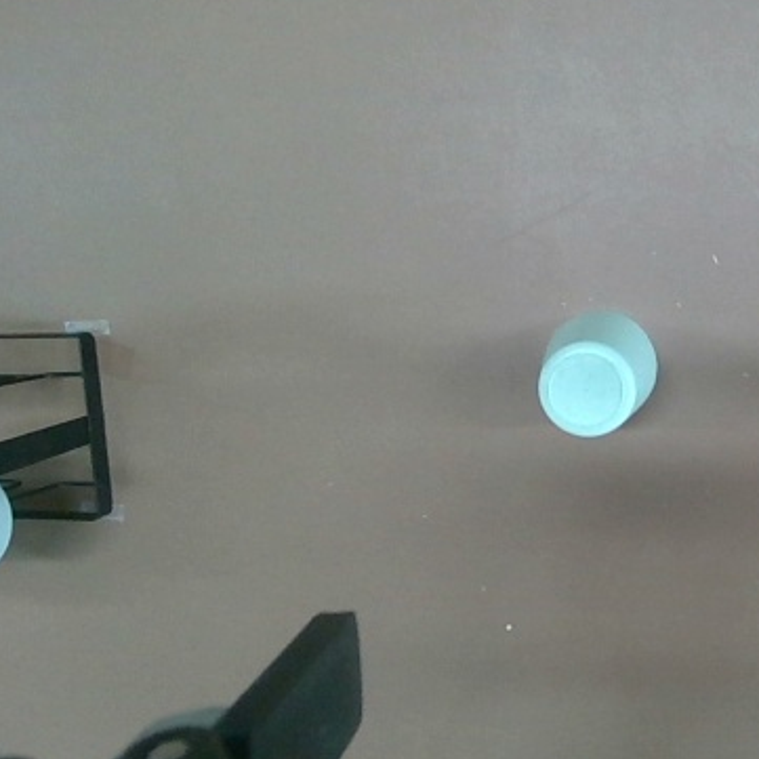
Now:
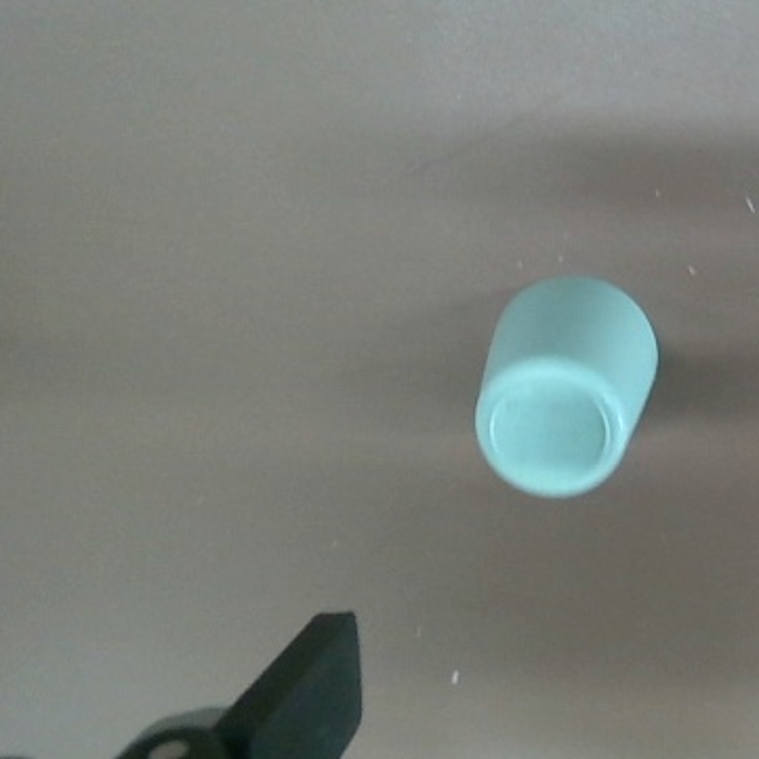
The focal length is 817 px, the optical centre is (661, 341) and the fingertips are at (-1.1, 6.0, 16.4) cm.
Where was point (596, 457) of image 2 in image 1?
[614, 411]
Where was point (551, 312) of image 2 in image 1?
[587, 327]
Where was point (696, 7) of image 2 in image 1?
[676, 136]
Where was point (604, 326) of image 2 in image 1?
[623, 334]
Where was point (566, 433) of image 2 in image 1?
[597, 392]
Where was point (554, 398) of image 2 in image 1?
[591, 368]
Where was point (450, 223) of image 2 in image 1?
[519, 277]
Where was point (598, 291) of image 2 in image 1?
[617, 317]
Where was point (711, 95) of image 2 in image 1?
[687, 190]
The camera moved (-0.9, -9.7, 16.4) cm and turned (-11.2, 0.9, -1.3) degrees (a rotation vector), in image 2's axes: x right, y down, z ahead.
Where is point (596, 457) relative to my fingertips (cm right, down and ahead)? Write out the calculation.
Match in image 1: (614, 411)
Lens distortion: small
With the camera's turn undone = (614, 411) rotated by (11.2, -0.9, 1.3) degrees = (601, 250)
Shift in y = 250 - 457 = -207 px
Pixels from centre = 250 - 341 = -91 px
Depth = (focal length * move down - pixels from centre * move ahead) / shift = (817 * (-9.7) - (-91) * 16.4) / (-207) = (-7924.9 - (-1492.4)) / (-207) = -6432.5 / (-207) = 31.1 cm
Right of the camera = (x - centre x) * depth / focal length = (596 - 661) * 31.1 / 817 = -2.5 cm
Down from the camera = (y - centre y) * depth / focal length = (457 - 341) * 31.1 / 817 = 4.4 cm
From the fingertips = (right, down, depth) - fingertips = (-2.5, 4.4, 31.1) - (-1.1, 6.0, 16.4) = (-1.4, -1.6, 14.7) cm
Between the fingers? no
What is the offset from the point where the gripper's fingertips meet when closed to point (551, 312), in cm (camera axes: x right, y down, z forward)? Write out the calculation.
Match in image 1: (587, 327)
Lens distortion: small
With the camera's turn undone = (587, 327) rotated by (11.2, -0.9, 1.3) degrees = (574, 163)
Shift in y = 163 - 312 = -149 px
Pixels from centre = 163 - 341 = -178 px
Depth = (focal length * move down - pixels from centre * move ahead) / shift = (817 * (-9.7) - (-178) * 16.4) / (-149) = (-7924.9 - (-2919.2)) / (-149) = -5005.7 / (-149) = 33.6 cm
Right of the camera = (x - centre x) * depth / focal length = (551 - 661) * 33.6 / 817 = -4.5 cm
Down from the camera = (y - centre y) * depth / focal length = (312 - 341) * 33.6 / 817 = -1.2 cm
From the fingertips = (right, down, depth) - fingertips = (-4.5, -1.2, 33.6) - (-1.1, 6.0, 16.4) = (-3.4, -7.2, 17.2) cm
Between the fingers? no
